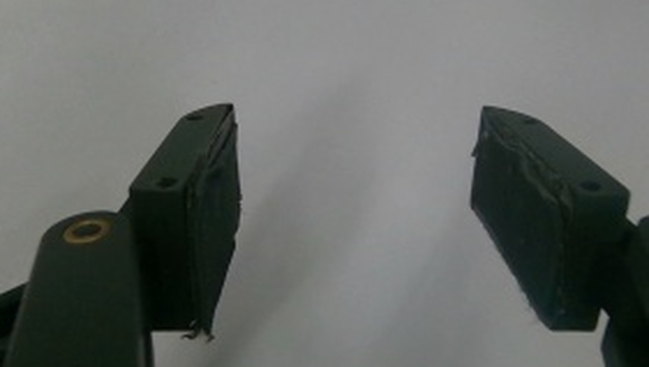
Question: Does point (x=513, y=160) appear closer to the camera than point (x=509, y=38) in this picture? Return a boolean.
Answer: true

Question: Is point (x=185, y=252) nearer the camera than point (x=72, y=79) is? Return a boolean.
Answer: true

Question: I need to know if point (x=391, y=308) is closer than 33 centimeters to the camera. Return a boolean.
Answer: true

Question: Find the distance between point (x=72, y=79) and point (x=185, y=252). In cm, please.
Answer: 9.7

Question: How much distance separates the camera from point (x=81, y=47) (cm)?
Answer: 14.7

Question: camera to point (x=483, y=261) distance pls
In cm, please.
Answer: 15.5

